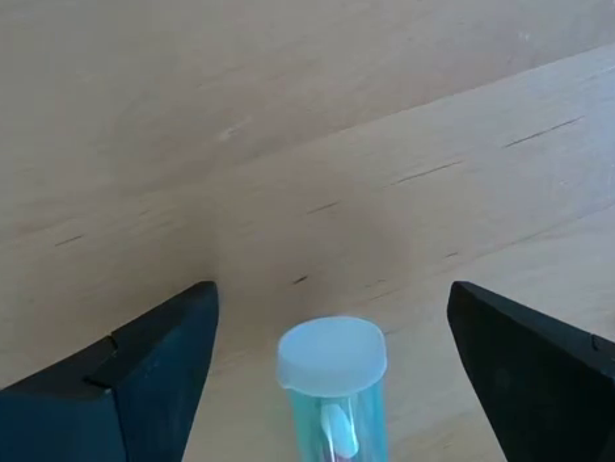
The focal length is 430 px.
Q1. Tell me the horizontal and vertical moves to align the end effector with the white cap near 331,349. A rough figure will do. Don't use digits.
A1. right zero millimetres; down nine millimetres

